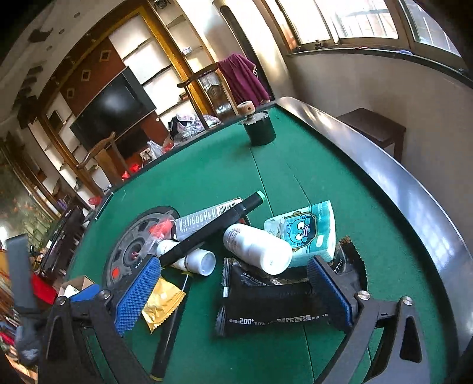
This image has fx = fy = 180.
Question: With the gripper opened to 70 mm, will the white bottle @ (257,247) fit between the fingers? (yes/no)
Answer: Yes

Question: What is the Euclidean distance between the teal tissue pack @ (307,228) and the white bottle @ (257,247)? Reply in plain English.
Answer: It comes to 49 mm.

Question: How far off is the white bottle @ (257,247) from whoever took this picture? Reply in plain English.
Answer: The camera is 144 mm from the white bottle @ (257,247).

